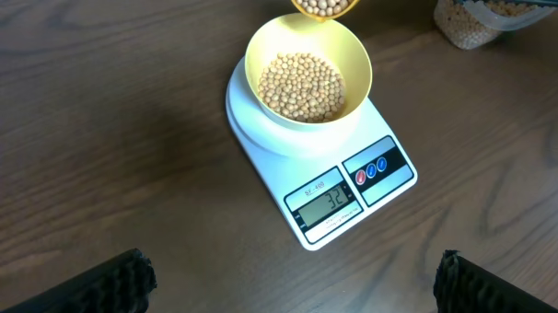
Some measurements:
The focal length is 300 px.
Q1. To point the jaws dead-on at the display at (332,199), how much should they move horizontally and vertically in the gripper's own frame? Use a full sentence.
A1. The sideways and vertical offset from the gripper's axis to the display at (332,199) is 3.7 centimeters right and 9.4 centimeters down.

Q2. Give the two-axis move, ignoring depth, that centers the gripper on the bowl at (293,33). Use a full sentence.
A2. To point right at the bowl at (293,33), I need to shift 0.4 centimeters left and 5.9 centimeters up.

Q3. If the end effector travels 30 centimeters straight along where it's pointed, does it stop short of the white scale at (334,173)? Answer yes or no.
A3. no

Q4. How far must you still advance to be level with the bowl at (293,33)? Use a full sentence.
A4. The approach-axis offset between the TCP and the bowl at (293,33) is 25.9 centimeters.

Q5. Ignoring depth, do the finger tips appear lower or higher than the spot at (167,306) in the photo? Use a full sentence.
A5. The finger tips are higher in the photo.

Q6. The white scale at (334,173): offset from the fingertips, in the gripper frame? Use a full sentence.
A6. Measured from the fingertips in the gripper's own frame, the white scale at (334,173) lies 3.9 centimeters right, 7.3 centimeters down and 20.7 centimeters forward.

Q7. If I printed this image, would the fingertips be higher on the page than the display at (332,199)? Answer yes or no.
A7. No.

